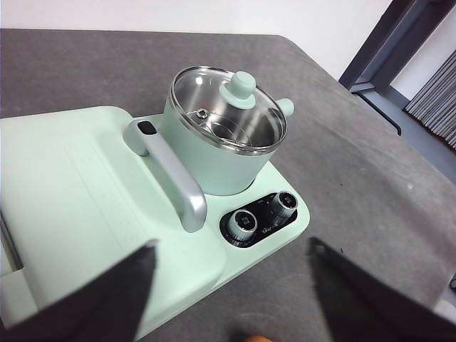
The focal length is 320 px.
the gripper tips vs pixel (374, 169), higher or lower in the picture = lower
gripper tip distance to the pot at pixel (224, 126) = 29.3 cm
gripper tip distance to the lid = 29.5 cm
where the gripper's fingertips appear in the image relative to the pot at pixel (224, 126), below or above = below
